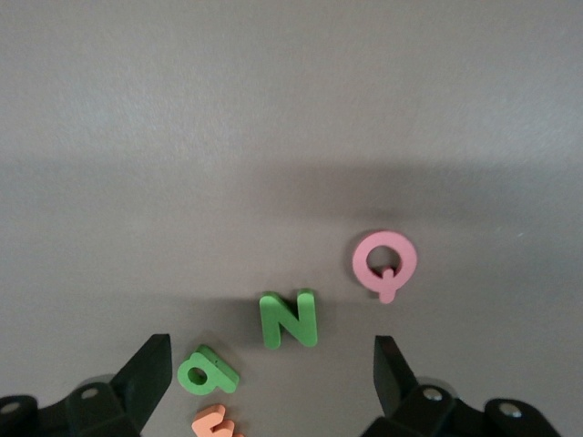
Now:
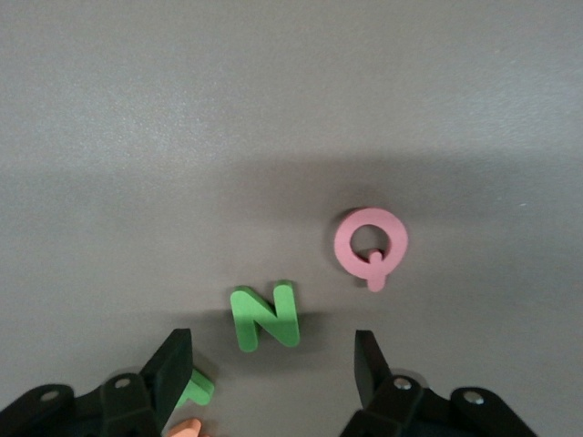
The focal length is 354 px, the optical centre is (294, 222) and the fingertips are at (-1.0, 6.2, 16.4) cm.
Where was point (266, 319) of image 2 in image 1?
[289, 321]
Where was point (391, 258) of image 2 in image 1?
[401, 275]
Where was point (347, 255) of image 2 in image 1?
[363, 271]
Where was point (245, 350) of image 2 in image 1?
[269, 348]
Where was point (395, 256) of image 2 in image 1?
[405, 273]
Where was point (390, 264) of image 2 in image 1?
[400, 280]
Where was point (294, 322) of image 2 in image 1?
[314, 325]
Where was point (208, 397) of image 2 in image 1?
[234, 386]
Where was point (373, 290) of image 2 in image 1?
[384, 302]
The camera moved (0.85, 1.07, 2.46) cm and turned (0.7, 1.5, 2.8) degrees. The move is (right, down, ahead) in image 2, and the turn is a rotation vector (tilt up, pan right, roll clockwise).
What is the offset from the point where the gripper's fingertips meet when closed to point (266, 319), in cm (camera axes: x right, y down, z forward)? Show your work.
In image 1: (289, 321)
Lens distortion: small
Without the rotation = (289, 321) rotated by (-0.7, -1.5, -2.8) degrees = (285, 326)
Shift in x = 285 - 266 = 19 px
Pixels from centre = 285 - 294 = -9 px
Depth = (focal length * move right - pixels from centre * move ahead) / shift = (354 * 0.85 - (-9) * 2.46) / 19 = (300.9 - (-22.14)) / 19 = 323.04 / 19 = 17.0 cm
Right of the camera = (x - centre x) * depth / focal length = (266 - 294) * 17.0 / 354 = -1.3 cm
Down from the camera = (y - centre y) * depth / focal length = (319 - 222) * 17.0 / 354 = 4.7 cm
Offset = (right, down, depth) - fingertips = (-1.3, 4.7, 17.0) - (-1.0, 6.2, 16.4) = (-0.3, -1.5, 0.6) cm
Would closing now pinch that exact spot? maybe
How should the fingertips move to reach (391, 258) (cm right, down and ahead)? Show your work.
In image 1: (401, 275)
Lens distortion: small
Without the rotation = (401, 275) rotated by (-0.7, -1.5, -2.8) degrees = (394, 274)
Shift in y = 274 - 258 = 16 px
Pixels from centre = 274 - 222 = 52 px
Depth = (focal length * move down - pixels from centre * move ahead) / shift = (354 * 1.07 - 52 * 2.46) / 16 = (378.78 - 127.92) / 16 = 250.86 / 16 = 15.7 cm
Right of the camera = (x - centre x) * depth / focal length = (391 - 294) * 15.7 / 354 = 4.3 cm
Down from the camera = (y - centre y) * depth / focal length = (258 - 222) * 15.7 / 354 = 1.6 cm
Offset = (right, down, depth) - fingertips = (4.3, 1.6, 15.7) - (-1.0, 6.2, 16.4) = (5.3, -4.6, -0.7) cm
Would closing now pinch that exact spot? no
